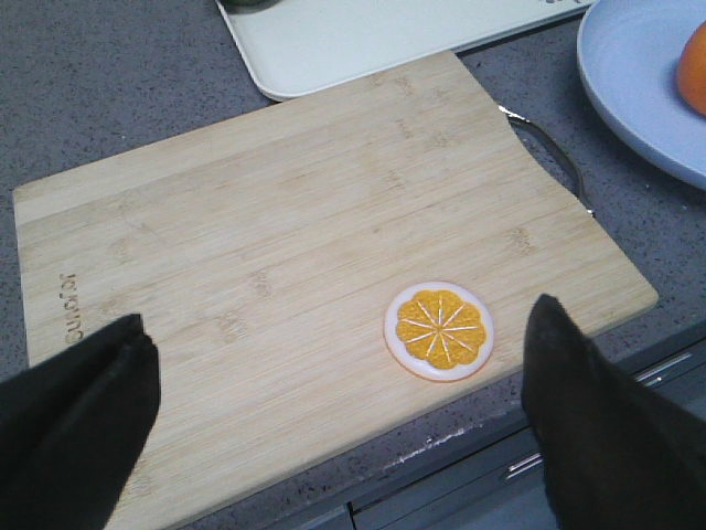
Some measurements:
Q: Say which is nearer to the lens: the spot at (381, 382) or the spot at (139, 25).
A: spot at (381, 382)
Q: How far into the scene is the spot at (216, 102), counting from the camera, in cm? Just the number.
A: 42.4
Q: I'd like to know the distance between the spot at (216, 102) and the spot at (139, 25). (in cm) Just the number.
A: 13.1
Q: How far does the camera sit from the spot at (613, 198), in cm? Just the number.
A: 35.7
Q: closer to camera: the spot at (633, 301) or the spot at (539, 60)?
A: spot at (633, 301)
Q: So how far away from us is the spot at (188, 432) in this picture, in cm? Just the number.
A: 27.0
